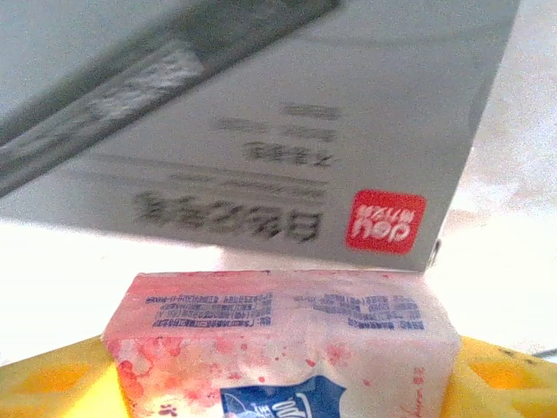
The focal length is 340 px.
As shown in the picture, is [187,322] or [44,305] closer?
[187,322]

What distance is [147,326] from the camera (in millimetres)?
71

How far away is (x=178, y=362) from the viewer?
70mm

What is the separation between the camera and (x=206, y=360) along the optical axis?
69 mm

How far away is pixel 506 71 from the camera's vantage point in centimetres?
9.6

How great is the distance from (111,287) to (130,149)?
0.283 ft

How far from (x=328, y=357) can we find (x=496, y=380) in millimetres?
36

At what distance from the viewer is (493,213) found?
11.4cm

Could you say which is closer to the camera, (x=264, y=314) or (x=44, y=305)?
(x=264, y=314)

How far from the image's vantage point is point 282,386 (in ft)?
0.231

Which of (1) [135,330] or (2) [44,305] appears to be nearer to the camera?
(1) [135,330]

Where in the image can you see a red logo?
[385,221]

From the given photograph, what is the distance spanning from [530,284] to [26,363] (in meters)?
0.155

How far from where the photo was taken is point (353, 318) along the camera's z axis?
2.82 inches

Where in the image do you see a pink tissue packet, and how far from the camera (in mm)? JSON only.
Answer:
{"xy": [278, 348], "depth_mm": 68}

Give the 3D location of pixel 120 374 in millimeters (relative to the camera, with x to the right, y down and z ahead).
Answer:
(-33, 34, 71)

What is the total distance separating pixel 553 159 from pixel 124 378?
133 millimetres

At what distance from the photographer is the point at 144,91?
0.238ft

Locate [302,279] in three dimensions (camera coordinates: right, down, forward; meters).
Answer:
(0.006, 0.016, 0.082)
